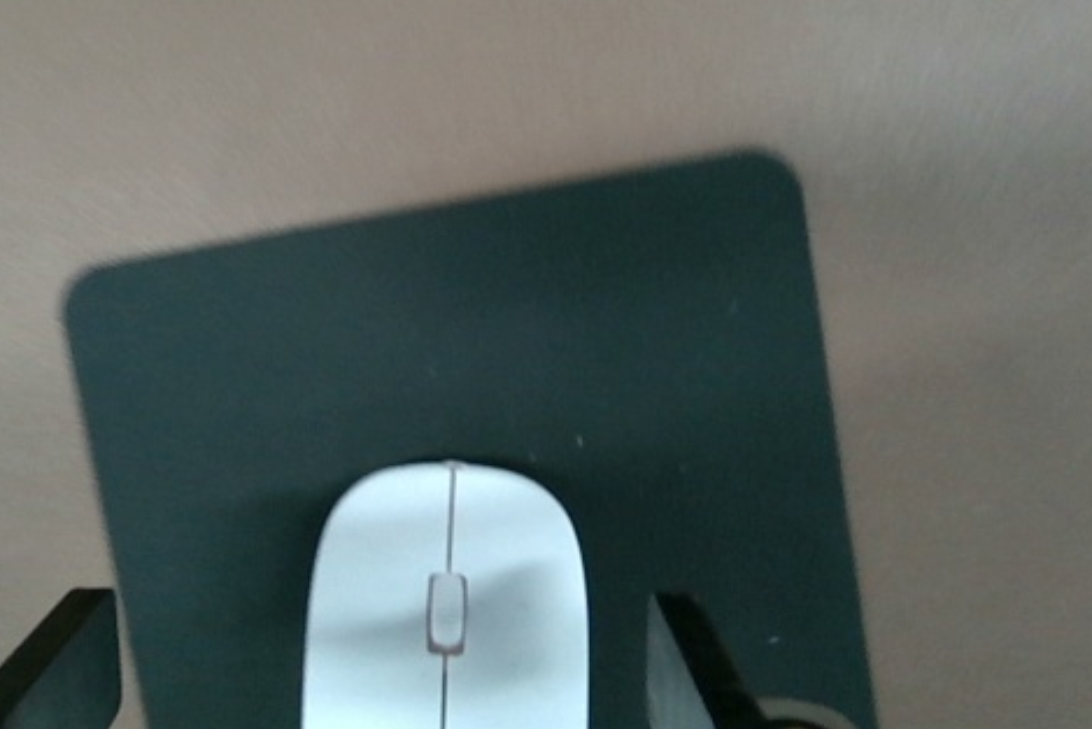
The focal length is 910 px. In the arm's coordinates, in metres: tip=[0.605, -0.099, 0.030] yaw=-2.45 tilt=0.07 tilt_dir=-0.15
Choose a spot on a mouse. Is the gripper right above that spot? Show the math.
Mouse: pixel (448, 664)
Spot straight below the gripper: (391, 616)
Gap right in the image: about 0.012 m
Gap up in the image: about -0.010 m
Image right, in the arm's axes = (cos(yaw), sin(yaw)) = (cos(-2.45), sin(-2.45)) = (-0.770, -0.638)
Image up, in the arm's axes = (-sin(yaw), cos(yaw)) = (0.638, -0.770)
Move = gap right * image right + gap up * image up = 0.012 * (-0.770, -0.638) + (-0.010) * (0.638, -0.770) = (-0.016, 0.000) m
New position = tip + move = (0.605, -0.099) + (-0.016, 0.000) = (0.589, -0.099) m
Length of the move = sqrt((-0.016)^2 + 0.000^2) = 0.016 m
Lined up (within 0.02 m)? 0.016 < 0.02, so yes
